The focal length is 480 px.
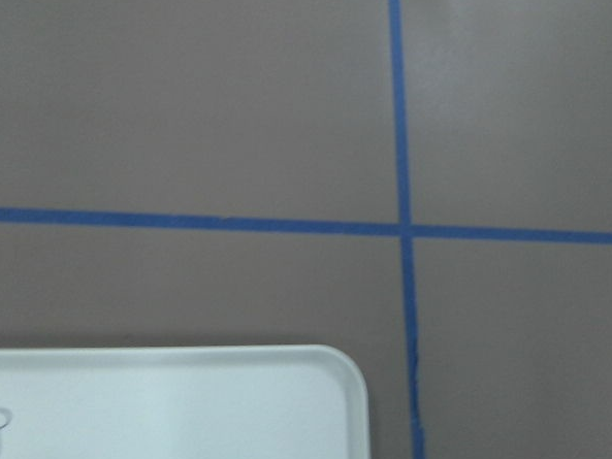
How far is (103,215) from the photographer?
31.9 centimetres

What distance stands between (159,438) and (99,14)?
0.960 ft

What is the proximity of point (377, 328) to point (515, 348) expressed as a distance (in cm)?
10.9

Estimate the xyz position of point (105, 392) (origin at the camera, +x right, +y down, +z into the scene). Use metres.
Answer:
(-0.124, 0.101, 0.297)

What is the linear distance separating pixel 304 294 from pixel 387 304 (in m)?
0.061

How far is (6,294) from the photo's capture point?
29.8 centimetres

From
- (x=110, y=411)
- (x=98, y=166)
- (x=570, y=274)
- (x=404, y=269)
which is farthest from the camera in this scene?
(x=570, y=274)

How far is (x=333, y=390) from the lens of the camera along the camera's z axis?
1.061ft

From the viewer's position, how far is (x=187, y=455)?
29.8 cm

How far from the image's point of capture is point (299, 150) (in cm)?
35.4

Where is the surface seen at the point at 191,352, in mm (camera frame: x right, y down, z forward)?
(-73, 78, 304)

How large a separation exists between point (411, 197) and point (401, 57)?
4.56 inches

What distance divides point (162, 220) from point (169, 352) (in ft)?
0.288

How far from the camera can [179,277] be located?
0.320 meters

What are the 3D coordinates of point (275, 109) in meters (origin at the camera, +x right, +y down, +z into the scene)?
(-0.023, -0.088, 0.356)

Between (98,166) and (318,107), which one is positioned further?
(318,107)

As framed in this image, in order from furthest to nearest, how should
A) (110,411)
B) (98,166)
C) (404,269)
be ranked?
(404,269), (98,166), (110,411)

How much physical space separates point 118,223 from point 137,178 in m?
0.033

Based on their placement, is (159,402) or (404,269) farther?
(404,269)

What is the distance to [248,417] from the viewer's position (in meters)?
0.310

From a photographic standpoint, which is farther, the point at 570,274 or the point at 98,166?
the point at 570,274

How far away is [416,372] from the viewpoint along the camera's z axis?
337 millimetres

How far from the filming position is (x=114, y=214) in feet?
1.050
